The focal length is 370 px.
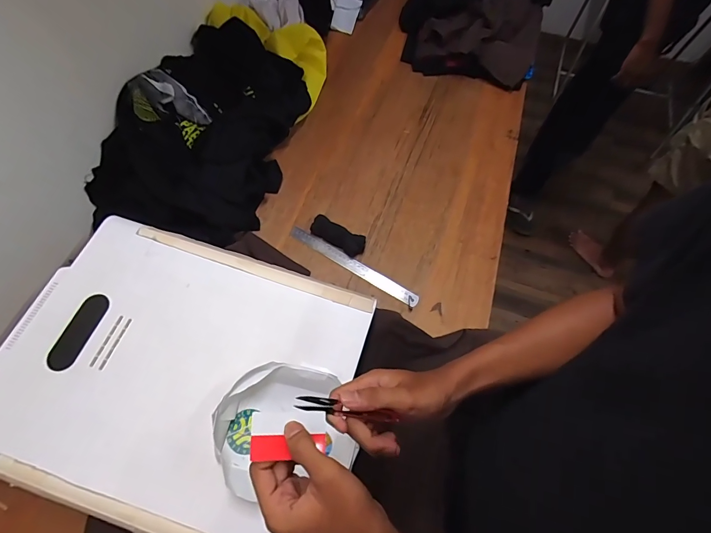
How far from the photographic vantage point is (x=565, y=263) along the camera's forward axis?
1.767 m

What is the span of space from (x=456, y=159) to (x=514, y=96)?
1.086ft

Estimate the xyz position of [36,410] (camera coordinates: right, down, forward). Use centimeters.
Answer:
(-44.9, 20.2, 52.1)

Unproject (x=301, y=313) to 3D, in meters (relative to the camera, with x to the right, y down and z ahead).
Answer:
(-0.088, 0.077, 0.602)

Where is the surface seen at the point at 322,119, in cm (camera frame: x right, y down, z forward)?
(-9.2, -41.3, 103.9)

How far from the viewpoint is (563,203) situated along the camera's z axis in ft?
5.831

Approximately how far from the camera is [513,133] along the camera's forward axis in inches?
40.78

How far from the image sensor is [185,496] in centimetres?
49.0

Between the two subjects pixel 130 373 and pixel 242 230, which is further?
pixel 242 230

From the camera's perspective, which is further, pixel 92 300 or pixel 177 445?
pixel 92 300

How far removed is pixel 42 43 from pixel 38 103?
116 mm

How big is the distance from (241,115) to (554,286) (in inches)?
59.79

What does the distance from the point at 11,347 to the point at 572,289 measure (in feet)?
6.228

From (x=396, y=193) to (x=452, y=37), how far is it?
52.3cm

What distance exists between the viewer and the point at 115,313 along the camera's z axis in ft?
1.914

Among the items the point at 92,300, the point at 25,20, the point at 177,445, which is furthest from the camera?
the point at 25,20

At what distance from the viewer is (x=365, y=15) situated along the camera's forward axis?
4.027 feet

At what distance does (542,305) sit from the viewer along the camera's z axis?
1629 millimetres

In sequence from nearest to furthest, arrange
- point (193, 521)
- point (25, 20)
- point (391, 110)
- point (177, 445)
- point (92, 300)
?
point (193, 521), point (177, 445), point (92, 300), point (25, 20), point (391, 110)

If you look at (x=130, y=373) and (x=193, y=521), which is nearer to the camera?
(x=193, y=521)

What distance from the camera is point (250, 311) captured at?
601 mm

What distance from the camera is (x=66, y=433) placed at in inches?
20.12

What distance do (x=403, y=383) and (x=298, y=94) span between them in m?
0.897
